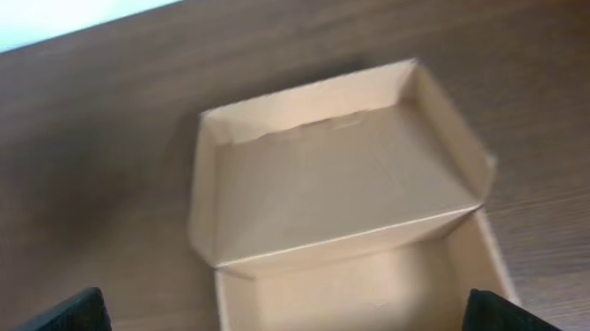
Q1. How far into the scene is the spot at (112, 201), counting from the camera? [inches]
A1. It's 16.1 in away.

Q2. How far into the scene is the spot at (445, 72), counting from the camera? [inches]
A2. It's 15.8 in away.

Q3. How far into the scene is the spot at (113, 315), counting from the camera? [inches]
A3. It's 14.4 in away.

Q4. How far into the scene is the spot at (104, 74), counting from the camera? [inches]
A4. It's 18.5 in away.

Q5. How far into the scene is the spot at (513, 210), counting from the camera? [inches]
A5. It's 13.6 in away.

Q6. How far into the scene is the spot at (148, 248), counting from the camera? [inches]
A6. It's 15.1 in away.

